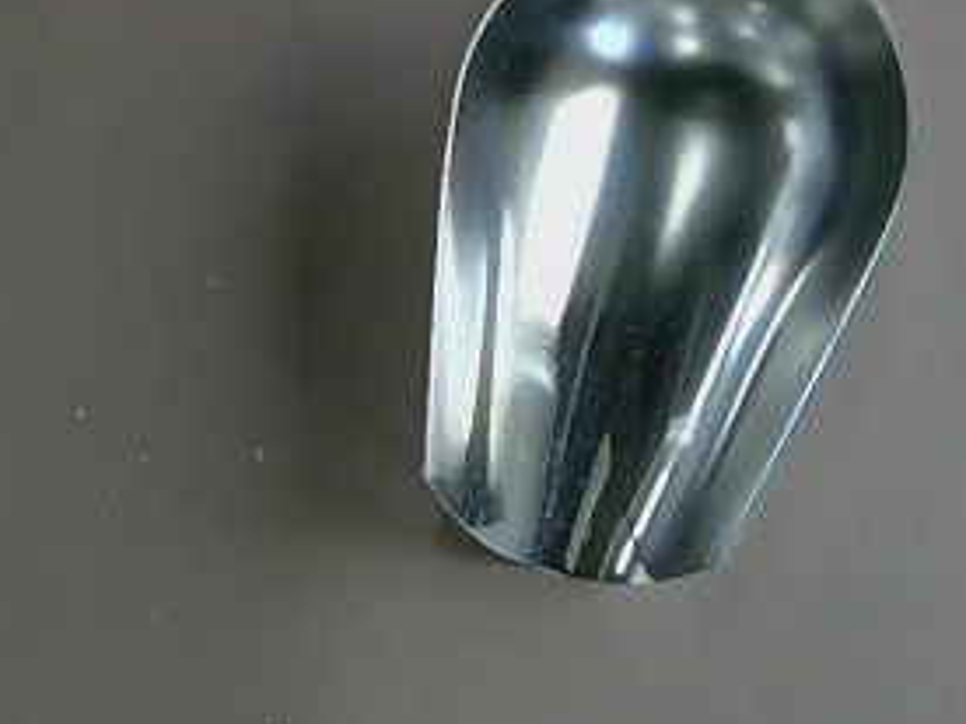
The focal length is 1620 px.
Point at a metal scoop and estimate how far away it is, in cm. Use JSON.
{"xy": [677, 134], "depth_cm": 36.1}
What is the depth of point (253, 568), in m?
0.375
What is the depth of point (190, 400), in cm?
37.9
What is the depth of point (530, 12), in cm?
34.5
